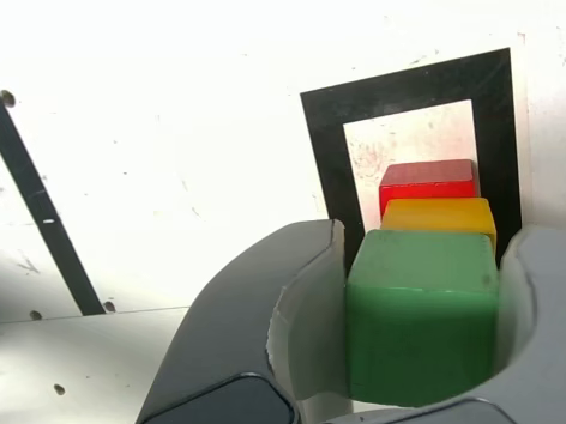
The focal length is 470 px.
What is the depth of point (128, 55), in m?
0.236
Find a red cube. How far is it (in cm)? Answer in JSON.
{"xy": [428, 182], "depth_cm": 19.5}
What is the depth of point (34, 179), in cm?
28.0
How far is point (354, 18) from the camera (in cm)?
20.9
